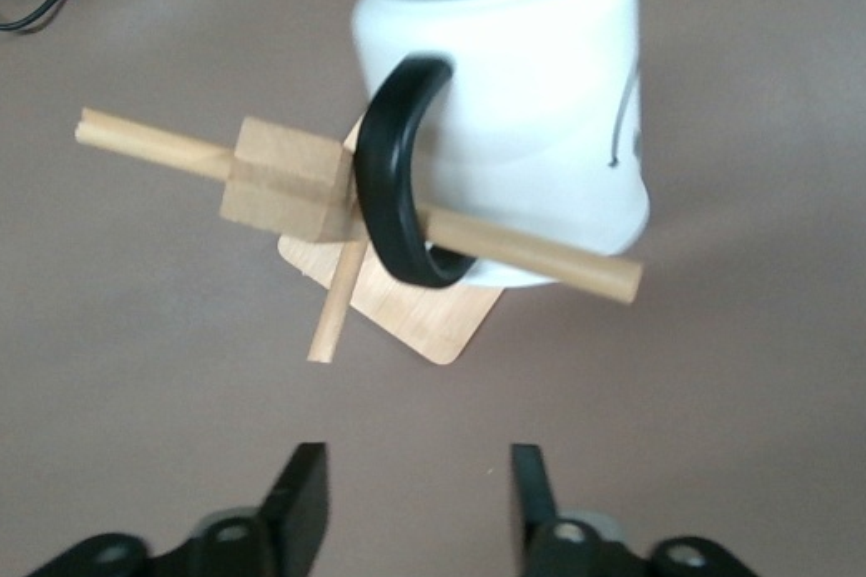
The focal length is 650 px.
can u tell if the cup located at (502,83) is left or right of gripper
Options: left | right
right

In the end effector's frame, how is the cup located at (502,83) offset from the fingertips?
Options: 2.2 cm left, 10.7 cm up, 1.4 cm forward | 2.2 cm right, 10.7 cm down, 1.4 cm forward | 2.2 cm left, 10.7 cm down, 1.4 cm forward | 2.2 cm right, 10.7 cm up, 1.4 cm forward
2.2 cm right, 10.7 cm up, 1.4 cm forward

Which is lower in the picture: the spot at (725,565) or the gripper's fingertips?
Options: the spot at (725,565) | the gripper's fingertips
the spot at (725,565)

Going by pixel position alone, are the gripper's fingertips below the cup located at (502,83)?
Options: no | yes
yes

